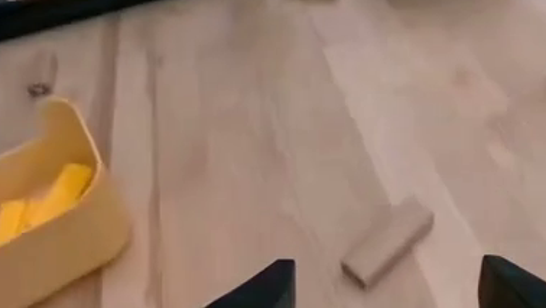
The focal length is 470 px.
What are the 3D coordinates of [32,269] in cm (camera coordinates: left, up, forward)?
(16.6, -8.1, 33.8)

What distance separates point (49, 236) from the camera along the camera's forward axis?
33.0 centimetres

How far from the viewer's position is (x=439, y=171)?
0.372 metres

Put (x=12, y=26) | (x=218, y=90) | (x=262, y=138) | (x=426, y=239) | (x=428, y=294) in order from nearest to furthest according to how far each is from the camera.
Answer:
(x=428, y=294) → (x=426, y=239) → (x=262, y=138) → (x=218, y=90) → (x=12, y=26)

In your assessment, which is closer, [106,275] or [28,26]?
[106,275]

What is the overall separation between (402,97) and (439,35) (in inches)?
4.18

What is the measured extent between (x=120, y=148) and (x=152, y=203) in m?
0.091

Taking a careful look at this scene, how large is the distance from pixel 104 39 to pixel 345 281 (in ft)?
1.555

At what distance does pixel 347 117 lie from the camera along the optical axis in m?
0.440

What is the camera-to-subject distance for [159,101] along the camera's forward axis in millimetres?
519

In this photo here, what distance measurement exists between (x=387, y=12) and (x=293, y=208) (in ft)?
0.960

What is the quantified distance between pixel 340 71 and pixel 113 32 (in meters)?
0.327

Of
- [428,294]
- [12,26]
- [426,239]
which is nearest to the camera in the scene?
[428,294]

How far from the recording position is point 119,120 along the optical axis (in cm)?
51.3

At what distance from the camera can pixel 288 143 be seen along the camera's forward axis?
0.433 metres

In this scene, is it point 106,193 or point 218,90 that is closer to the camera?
point 106,193

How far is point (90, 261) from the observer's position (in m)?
0.368

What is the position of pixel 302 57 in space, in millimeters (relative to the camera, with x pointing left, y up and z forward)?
(-34, 105, 521)

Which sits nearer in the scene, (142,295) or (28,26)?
(142,295)

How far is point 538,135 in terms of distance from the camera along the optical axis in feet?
1.225

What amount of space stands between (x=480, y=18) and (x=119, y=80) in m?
0.412

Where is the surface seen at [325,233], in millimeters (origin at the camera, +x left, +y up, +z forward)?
(-41, -62, 355)

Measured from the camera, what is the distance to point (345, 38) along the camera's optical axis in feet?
1.738
